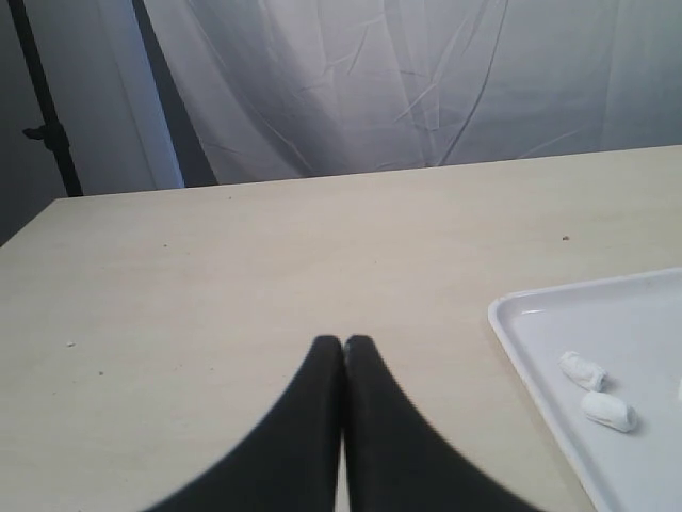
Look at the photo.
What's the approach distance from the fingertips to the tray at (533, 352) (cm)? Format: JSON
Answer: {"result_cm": 21.7}
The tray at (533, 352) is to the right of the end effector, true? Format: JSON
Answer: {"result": true}
